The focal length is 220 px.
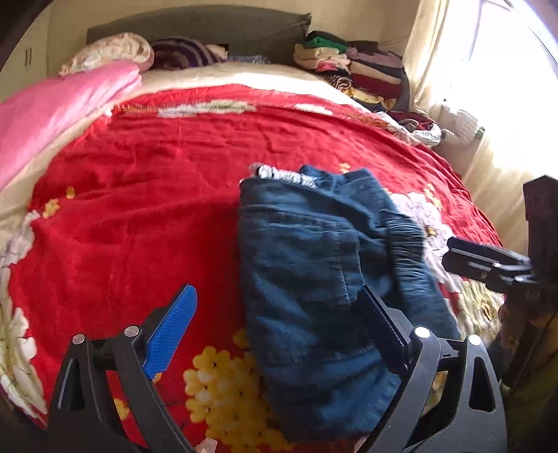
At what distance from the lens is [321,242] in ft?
0.45

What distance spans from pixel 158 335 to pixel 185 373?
6.2 cm

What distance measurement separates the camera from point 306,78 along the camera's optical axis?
1.02 metres

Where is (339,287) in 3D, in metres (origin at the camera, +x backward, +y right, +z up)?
(-0.120, 0.037, -0.034)

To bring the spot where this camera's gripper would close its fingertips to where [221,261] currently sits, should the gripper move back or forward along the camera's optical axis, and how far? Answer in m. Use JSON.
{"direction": "forward", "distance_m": 0.030}

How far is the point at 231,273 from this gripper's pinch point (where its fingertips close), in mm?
43

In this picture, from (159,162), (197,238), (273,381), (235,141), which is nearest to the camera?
(273,381)

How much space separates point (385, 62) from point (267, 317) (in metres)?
2.07

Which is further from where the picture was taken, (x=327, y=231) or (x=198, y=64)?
(x=198, y=64)

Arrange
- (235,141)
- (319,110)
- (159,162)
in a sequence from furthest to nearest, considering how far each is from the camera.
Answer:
(319,110)
(235,141)
(159,162)

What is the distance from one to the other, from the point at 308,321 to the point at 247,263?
2.04 inches

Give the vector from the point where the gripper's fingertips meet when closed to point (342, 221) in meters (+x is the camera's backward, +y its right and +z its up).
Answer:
(-0.021, 0.048, 0.041)

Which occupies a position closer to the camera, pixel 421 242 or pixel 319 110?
pixel 421 242

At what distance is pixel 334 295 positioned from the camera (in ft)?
0.39

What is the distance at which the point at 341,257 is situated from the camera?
13.0 centimetres

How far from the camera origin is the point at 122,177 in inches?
7.95

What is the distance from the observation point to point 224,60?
1213 mm

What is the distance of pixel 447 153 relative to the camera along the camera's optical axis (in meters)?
1.16

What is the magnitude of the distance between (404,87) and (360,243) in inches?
77.64

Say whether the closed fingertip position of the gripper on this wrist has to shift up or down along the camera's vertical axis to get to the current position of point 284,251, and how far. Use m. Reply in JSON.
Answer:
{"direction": "up", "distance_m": 0.021}

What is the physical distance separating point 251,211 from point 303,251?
4.7 cm

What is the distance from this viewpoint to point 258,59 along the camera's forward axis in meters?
1.37

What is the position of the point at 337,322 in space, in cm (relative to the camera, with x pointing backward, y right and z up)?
(-11.1, 3.4, -5.3)

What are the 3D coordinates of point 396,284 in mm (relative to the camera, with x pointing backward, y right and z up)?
(-123, 79, -36)

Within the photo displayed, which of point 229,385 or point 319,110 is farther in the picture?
point 319,110

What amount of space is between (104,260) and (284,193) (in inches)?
6.34

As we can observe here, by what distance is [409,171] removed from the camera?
35.0 centimetres
